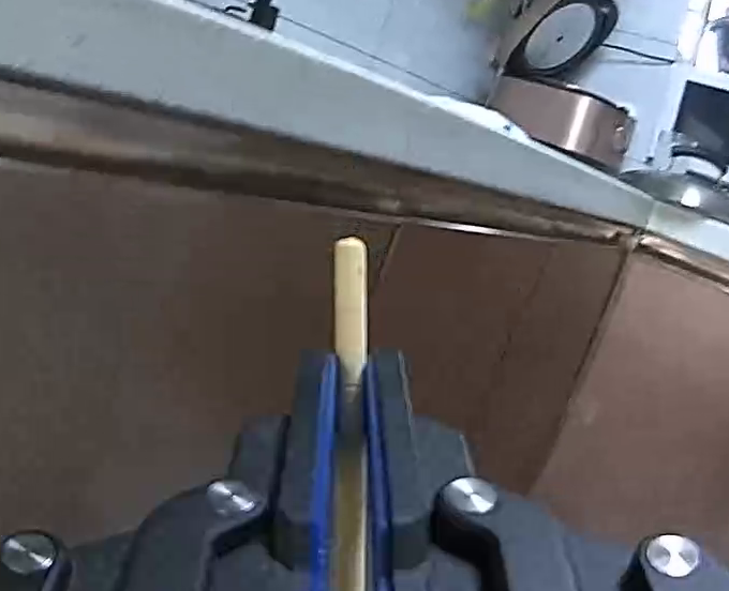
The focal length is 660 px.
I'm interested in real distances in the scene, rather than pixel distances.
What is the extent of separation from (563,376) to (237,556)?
2.858 feet

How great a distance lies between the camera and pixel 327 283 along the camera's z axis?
0.41 metres

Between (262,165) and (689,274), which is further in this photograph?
(689,274)

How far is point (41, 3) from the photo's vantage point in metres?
0.20

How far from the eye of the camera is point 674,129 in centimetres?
134.2

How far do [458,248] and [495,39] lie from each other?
106.9 cm

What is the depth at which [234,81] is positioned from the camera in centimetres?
28.5

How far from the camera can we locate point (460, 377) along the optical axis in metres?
0.63

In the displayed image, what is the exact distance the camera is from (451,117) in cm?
42.1

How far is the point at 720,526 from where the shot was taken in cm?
82.6

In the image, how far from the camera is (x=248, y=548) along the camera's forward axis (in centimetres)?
8.3

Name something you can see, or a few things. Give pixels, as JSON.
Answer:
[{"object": "pale wooden chopstick", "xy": [348, 288]}]

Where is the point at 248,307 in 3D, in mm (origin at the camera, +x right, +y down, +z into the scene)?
(-65, 8, 369)

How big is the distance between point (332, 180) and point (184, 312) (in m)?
0.11

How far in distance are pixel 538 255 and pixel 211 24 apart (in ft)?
1.52

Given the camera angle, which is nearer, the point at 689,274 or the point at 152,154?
the point at 152,154

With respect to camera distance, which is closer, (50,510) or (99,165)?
(99,165)

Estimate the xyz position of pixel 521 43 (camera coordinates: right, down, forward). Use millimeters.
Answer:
(339, -528, 1299)
